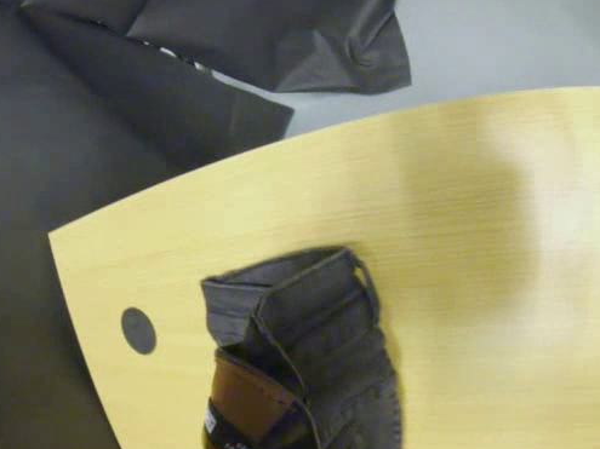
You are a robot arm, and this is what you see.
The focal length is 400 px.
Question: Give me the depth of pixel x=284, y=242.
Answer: Pixel x=284, y=242 lies at roughly 29.1 cm from the camera.

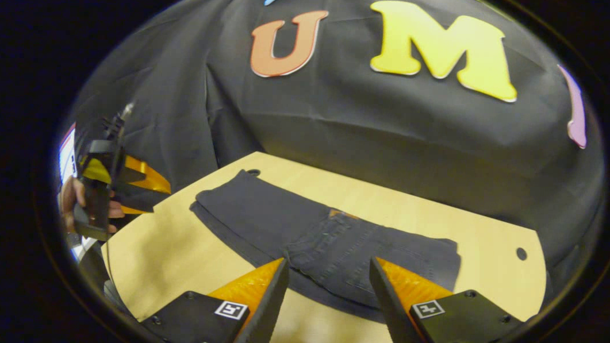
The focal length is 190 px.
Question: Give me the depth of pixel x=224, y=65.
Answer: Pixel x=224, y=65 lies at roughly 59.6 cm from the camera.

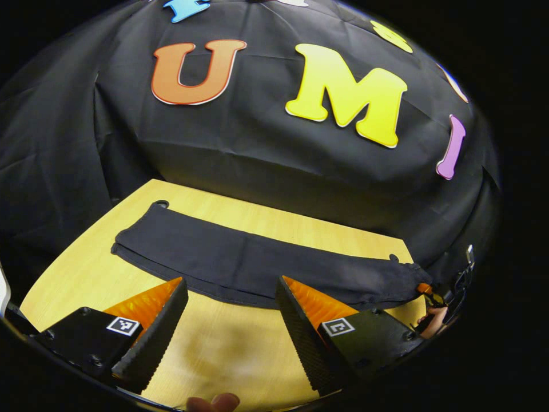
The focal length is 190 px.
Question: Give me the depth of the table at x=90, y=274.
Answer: The table at x=90, y=274 lies at roughly 22.0 cm from the camera.

